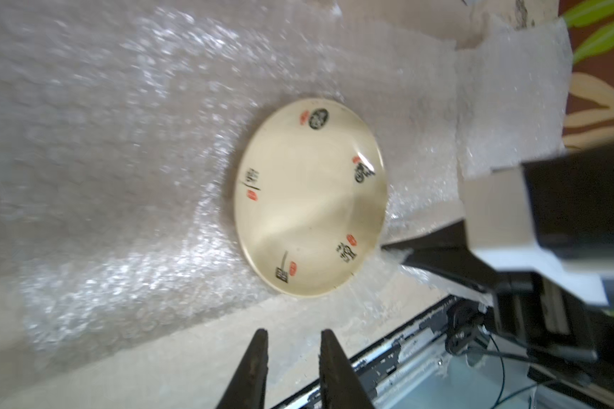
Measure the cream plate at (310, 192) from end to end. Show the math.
True size ~ 15.4 cm
Edges: (294, 294), (326, 100)
Apparent size = sqrt((326 - 294)**2 + (294 - 100)**2) = 197 px
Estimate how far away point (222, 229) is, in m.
0.177
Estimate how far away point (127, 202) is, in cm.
14.7
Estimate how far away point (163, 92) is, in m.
0.149
